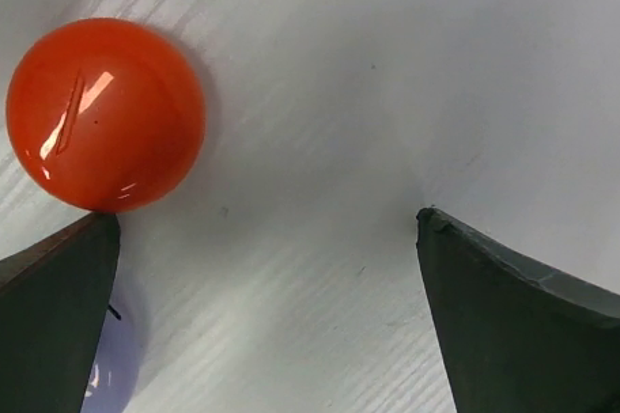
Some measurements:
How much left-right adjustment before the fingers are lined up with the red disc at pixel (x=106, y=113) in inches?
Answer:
left 1.5 inches
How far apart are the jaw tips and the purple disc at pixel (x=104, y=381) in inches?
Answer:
around 2.4 inches
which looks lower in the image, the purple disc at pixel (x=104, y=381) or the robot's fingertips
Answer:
the purple disc at pixel (x=104, y=381)
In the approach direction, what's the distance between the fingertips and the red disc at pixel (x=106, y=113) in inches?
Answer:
around 0.3 inches
